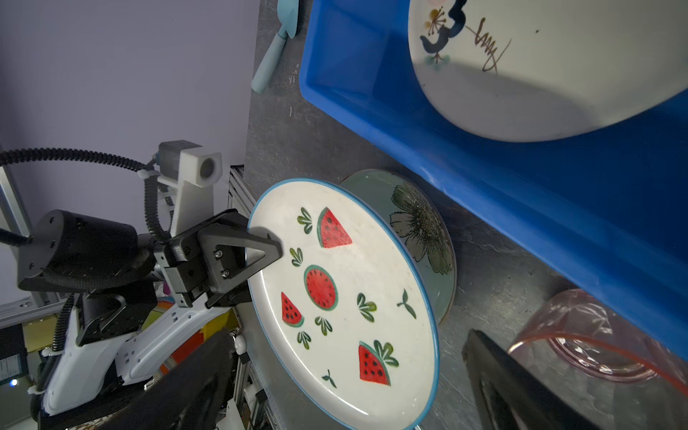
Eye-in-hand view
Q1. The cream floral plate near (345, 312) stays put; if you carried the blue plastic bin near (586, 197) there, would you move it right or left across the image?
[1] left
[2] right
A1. 1

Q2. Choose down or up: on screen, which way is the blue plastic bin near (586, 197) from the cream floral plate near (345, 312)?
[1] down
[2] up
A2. 2

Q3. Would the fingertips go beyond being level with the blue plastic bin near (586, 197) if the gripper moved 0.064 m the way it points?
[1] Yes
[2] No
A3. 2

